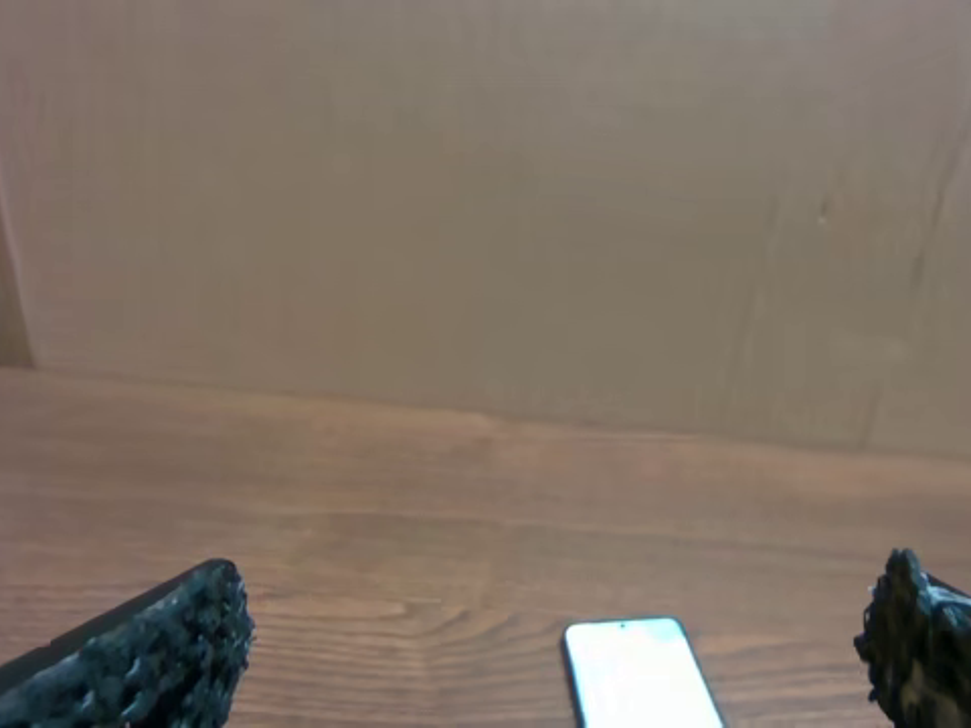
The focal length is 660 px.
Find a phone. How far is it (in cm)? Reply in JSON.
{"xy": [634, 666], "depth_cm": 37.6}
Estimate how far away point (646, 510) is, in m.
0.530
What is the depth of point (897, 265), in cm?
59.1
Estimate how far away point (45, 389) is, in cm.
60.0
